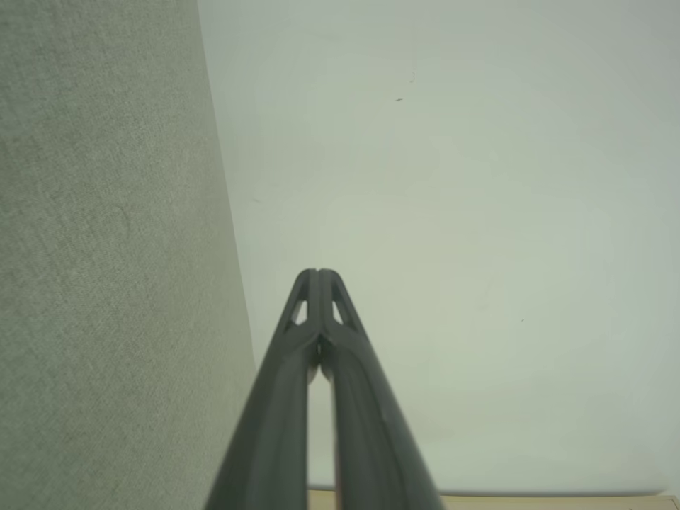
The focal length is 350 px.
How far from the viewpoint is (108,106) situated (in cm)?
17.4

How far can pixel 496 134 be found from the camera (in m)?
0.509

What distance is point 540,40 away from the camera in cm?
46.0

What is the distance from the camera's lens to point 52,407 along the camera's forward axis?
0.465 feet

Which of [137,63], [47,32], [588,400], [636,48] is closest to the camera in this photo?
[47,32]

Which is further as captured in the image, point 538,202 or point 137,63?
point 538,202

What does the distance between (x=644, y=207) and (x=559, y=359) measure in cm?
31.1

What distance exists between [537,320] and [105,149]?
0.705m

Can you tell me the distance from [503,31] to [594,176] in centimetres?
25.0

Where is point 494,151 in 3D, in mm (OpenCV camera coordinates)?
(222, -149, 519)

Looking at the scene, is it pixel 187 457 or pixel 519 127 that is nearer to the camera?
pixel 187 457

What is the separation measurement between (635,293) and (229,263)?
0.678 m

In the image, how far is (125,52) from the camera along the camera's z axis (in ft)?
0.616

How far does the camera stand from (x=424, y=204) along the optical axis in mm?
557

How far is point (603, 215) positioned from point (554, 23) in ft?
0.945

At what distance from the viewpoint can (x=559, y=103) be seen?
49.1 centimetres

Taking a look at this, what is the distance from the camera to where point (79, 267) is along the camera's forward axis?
0.512ft

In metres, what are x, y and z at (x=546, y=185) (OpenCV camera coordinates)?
(0.308, -0.104, 0.540)

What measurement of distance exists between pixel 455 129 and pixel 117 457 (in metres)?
0.533

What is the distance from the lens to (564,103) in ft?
1.611

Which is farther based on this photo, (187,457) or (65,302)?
(187,457)

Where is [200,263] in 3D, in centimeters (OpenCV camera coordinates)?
(-13.4, 0.8, 31.6)

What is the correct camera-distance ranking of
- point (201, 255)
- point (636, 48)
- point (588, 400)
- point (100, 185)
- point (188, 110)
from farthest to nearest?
point (588, 400)
point (636, 48)
point (201, 255)
point (188, 110)
point (100, 185)
